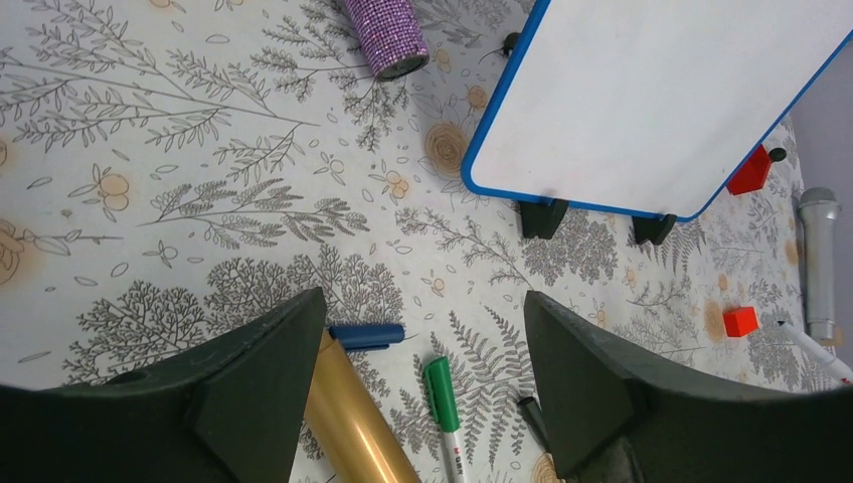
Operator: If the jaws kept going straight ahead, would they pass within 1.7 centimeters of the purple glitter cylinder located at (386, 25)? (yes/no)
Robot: No
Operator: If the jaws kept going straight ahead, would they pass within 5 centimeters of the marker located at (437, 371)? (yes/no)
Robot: No
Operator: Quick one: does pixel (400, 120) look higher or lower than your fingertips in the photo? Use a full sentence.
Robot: In the photo, pixel (400, 120) appears higher than the fingertips.
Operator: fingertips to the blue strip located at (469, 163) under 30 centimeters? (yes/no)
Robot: Yes
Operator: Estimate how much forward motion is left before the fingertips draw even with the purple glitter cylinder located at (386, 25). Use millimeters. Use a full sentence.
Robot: Ignoring sideways offset, the purple glitter cylinder located at (386, 25) is ahead of the fingertips along the gripper's pointing direction by 173 millimeters.
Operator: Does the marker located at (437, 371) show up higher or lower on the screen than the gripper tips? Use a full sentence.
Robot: In the picture, the marker located at (437, 371) appears lower than the gripper tips.
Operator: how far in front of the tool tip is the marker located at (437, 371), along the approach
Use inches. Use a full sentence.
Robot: The gripper's remaining advance to be level with the marker located at (437, 371) is 0.9 inches.
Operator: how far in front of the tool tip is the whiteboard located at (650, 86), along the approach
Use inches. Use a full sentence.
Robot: Along the gripper's pointing direction, the whiteboard located at (650, 86) lies ahead of the fingertips by 7.0 inches.
